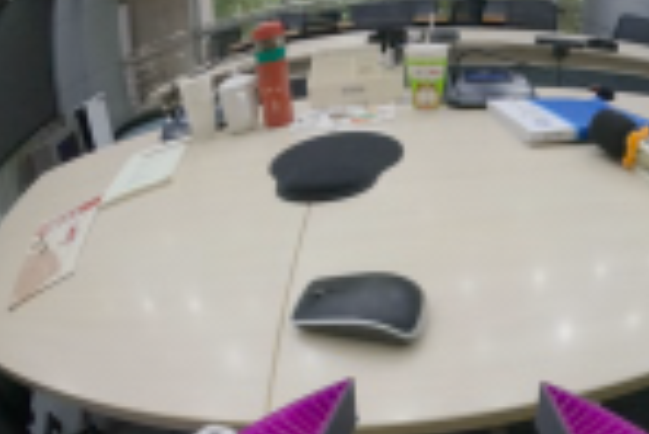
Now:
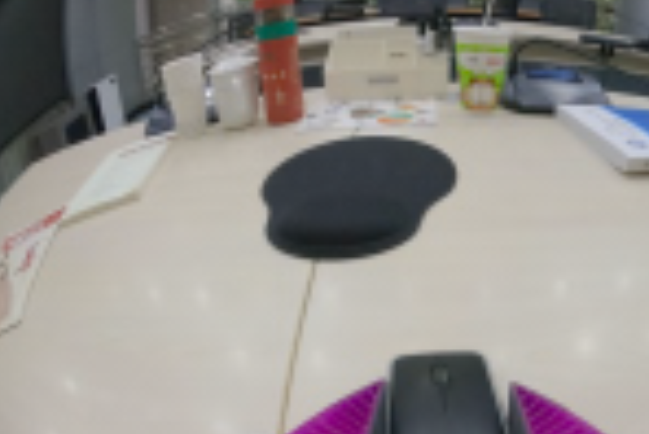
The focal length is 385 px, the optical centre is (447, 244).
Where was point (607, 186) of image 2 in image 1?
[512, 153]
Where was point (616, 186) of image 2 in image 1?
[523, 156]
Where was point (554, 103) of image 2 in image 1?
[486, 99]
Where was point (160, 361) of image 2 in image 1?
[209, 264]
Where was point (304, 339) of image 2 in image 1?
[304, 241]
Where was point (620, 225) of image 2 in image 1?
[514, 176]
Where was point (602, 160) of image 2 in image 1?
[516, 137]
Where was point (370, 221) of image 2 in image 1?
[343, 179]
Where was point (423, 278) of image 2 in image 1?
[375, 208]
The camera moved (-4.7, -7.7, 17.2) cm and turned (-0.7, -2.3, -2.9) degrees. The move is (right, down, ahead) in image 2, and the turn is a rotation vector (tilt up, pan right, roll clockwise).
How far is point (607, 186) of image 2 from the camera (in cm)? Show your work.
Match in image 1: (512, 153)
Lens distortion: too large to triangulate
Estimated depth ≈ 39.9 cm
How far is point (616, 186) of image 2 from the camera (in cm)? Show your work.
Match in image 1: (523, 156)
Lens distortion: too large to triangulate
Estimated depth ≈ 40.2 cm
